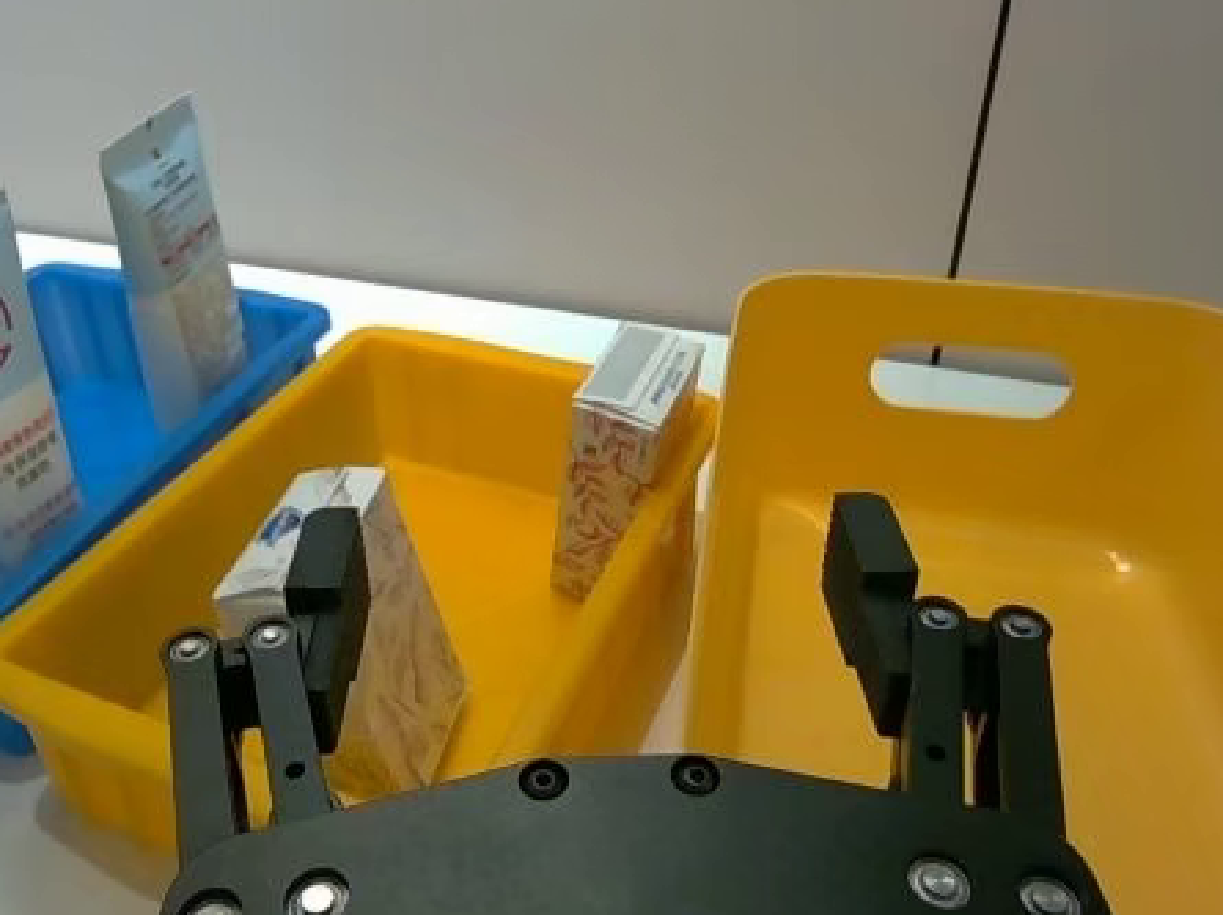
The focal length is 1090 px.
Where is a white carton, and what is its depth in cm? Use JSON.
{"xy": [633, 405], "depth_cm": 38.7}
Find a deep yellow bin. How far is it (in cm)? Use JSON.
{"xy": [460, 419], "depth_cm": 50.5}
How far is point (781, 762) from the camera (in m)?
0.384
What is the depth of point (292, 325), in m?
0.522
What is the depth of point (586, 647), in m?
0.332
